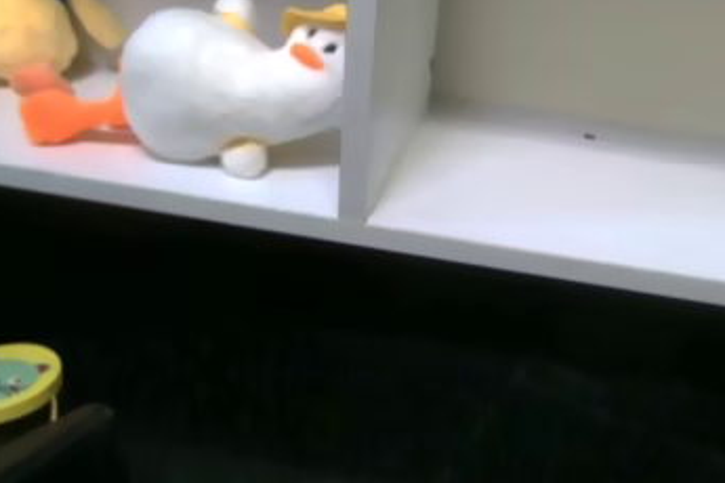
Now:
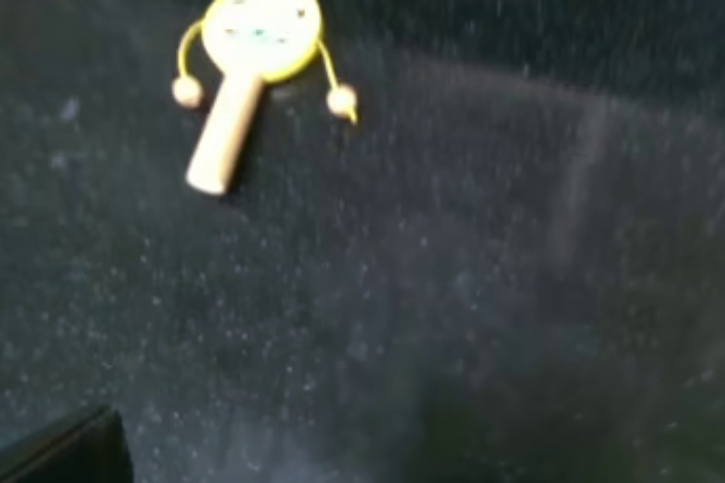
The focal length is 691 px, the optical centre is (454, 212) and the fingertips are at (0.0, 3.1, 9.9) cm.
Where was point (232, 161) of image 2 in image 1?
out of view
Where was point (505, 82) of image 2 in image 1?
[219, 459]
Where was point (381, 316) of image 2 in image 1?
out of view
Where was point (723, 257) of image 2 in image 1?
out of view
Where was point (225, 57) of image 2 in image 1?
out of view
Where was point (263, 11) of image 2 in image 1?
[5, 365]
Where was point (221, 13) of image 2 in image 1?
out of view
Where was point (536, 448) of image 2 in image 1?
out of view
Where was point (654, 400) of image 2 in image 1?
out of view
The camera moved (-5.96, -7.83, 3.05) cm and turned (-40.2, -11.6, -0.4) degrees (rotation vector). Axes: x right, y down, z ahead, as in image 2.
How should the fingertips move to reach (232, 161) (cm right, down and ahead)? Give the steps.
Same point in image 1: out of view, so can't triangulate
Estimated depth: about 26.3 cm
Right of the camera = (x - centre x) * depth / focal length = (232 - 454) * 26.3 / 691 = -8.4 cm
Down from the camera = (y - centre y) * depth / focal length = (161 - 212) * 26.3 / 691 = -1.9 cm
From the fingertips = (right, down, depth) - fingertips = (-8.4, -1.9, 26.3) - (0.0, 3.1, 9.9) = (-8.4, -5.0, 16.4) cm
Between the fingers? no
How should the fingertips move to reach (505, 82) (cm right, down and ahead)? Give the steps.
Same point in image 1: (219, 459)
Lens distortion: small
Corrected for the turn = (219, 459) rotated by (40.2, 11.6, 0.4) degrees = (371, -49)
Disparity in x = 371 - 505 = -134 px
Pixels from centre = 371 - 454 = -83 px
Depth = (focal length * move right - pixels from centre * move ahead) / disparity = (691 * (-5.96) - (-83) * 3.05) / (-134) = (-4118.36 - (-253.15)) / (-134) = -3865.21 / (-134) = 28.8 cm
Right of the camera = (x - centre x) * depth / focal length = (505 - 454) * 28.8 / 691 = 2.1 cm
Down from the camera = (y - centre y) * depth / focal length = (82 - 212) * 28.8 / 691 = -5.4 cm
From the fingertips = (right, down, depth) - fingertips = (2.1, -5.4, 28.8) - (0.0, 3.1, 9.9) = (2.1, -8.5, 18.9) cm
Between the fingers? no
